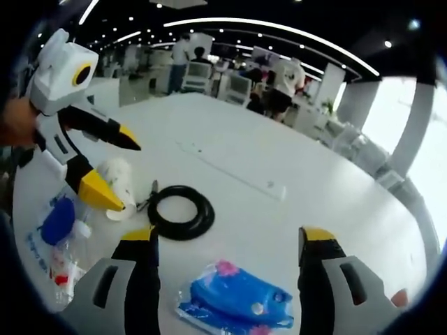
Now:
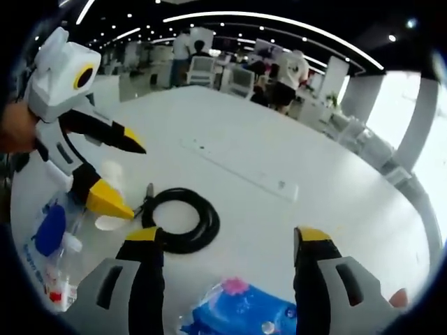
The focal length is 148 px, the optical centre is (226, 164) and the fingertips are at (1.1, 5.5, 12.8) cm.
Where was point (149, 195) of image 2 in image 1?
[154, 191]
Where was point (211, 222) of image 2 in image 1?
[207, 214]
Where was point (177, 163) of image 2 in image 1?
[177, 164]
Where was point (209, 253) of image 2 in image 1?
[205, 240]
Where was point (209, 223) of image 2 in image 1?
[205, 215]
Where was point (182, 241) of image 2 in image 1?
[182, 229]
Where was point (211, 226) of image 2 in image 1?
[207, 218]
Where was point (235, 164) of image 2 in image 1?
[230, 166]
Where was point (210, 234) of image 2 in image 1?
[206, 225]
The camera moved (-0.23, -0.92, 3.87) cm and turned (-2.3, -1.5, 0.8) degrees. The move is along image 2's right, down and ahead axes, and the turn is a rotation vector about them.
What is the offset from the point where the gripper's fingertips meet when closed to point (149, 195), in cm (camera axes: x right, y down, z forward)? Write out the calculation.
Match in image 1: (154, 191)
Lens distortion: too large to triangulate
Depth ≈ 19.6 cm
Right of the camera ≈ -11.4 cm
Down from the camera ≈ 4.6 cm
Offset = (right, down, depth) - fingertips = (-11.4, 4.6, 19.6) - (1.1, 5.5, 12.8) = (-12.5, -0.9, 6.8) cm
Between the fingers? no
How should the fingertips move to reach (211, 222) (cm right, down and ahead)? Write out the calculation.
Match in image 1: (207, 214)
Lens distortion: too large to triangulate
Depth ≈ 20.0 cm
Right of the camera ≈ -2.2 cm
Down from the camera ≈ 8.3 cm
Offset = (right, down, depth) - fingertips = (-2.2, 8.3, 20.0) - (1.1, 5.5, 12.8) = (-3.3, 2.8, 7.2) cm
Between the fingers? no
